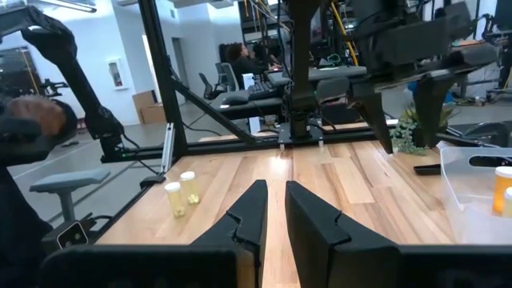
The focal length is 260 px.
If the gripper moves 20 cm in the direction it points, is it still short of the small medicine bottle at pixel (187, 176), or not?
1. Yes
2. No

1. Yes

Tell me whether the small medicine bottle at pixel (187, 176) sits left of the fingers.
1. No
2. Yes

2. Yes

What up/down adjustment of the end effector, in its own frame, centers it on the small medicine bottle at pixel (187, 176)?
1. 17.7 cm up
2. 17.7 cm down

2. 17.7 cm down

